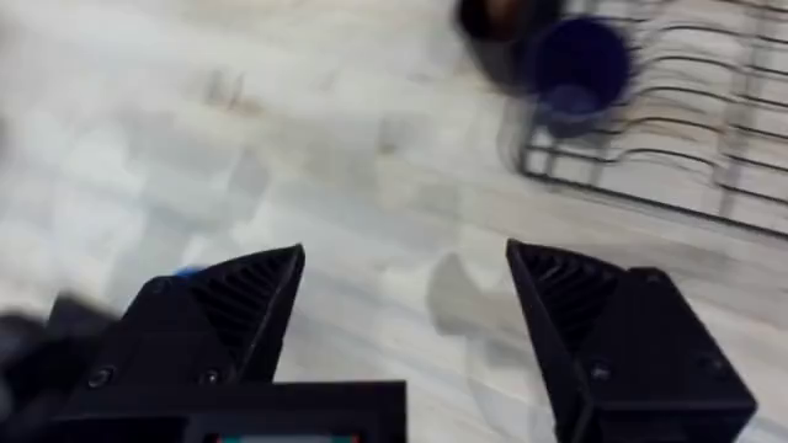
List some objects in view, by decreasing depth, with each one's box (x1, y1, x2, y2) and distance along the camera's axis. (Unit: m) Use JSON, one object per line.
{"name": "black wire dish rack", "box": [510, 0, 788, 240], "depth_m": 0.414}
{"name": "dark blue cup", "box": [527, 17, 632, 138], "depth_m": 0.396}
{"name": "black cup", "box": [456, 0, 564, 94], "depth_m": 0.344}

